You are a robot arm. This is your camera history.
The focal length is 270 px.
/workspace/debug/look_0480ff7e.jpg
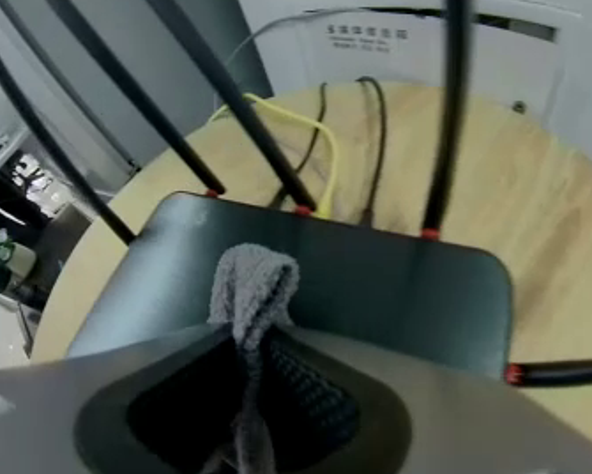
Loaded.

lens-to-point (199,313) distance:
0.15 m.
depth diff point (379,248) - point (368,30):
-0.11 m.
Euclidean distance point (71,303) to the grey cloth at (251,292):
0.26 m.
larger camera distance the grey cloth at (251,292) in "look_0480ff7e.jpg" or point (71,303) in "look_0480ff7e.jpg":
Point (71,303) in "look_0480ff7e.jpg".
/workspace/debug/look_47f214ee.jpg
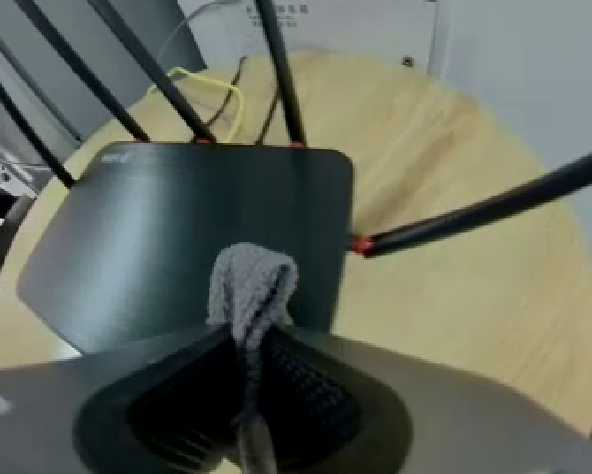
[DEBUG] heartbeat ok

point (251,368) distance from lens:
0.11 m.
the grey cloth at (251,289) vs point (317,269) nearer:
The grey cloth at (251,289).
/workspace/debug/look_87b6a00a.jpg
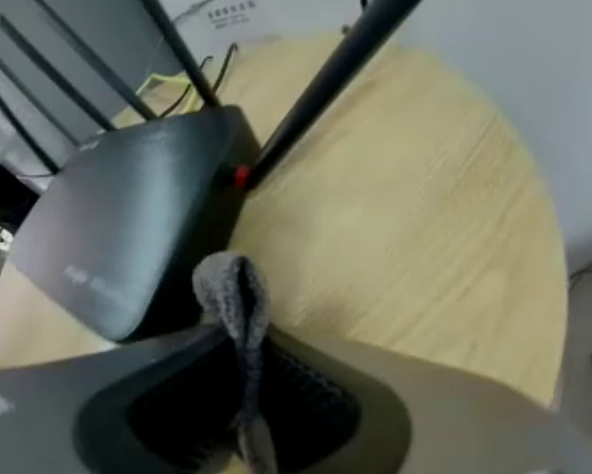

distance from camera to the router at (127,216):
0.15 m.
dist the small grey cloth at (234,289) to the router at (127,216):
0.10 m.
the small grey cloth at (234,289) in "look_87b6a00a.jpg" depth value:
0.10 m.
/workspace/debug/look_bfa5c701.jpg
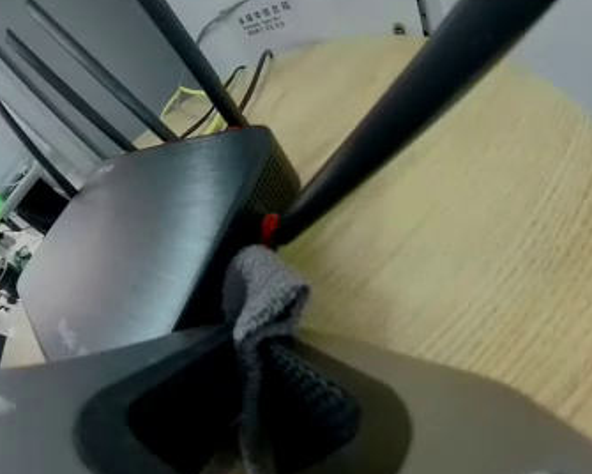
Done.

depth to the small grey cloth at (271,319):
0.10 m.
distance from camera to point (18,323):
0.22 m.
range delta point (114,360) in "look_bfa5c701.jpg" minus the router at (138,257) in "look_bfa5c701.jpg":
-0.06 m.
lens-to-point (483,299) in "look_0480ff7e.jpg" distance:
0.12 m.
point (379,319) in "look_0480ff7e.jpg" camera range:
0.13 m.
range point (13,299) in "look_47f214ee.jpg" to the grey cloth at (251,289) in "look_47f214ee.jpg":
0.31 m.
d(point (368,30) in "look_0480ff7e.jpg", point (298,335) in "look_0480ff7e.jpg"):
0.33 m.
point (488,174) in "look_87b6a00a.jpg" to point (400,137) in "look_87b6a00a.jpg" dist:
0.06 m.
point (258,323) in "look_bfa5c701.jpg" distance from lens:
0.10 m.
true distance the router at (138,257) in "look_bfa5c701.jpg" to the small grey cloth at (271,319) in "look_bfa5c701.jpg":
0.07 m.
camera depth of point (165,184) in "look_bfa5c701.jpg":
0.15 m.
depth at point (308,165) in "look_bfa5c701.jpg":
0.17 m.
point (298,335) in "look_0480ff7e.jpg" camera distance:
0.11 m.
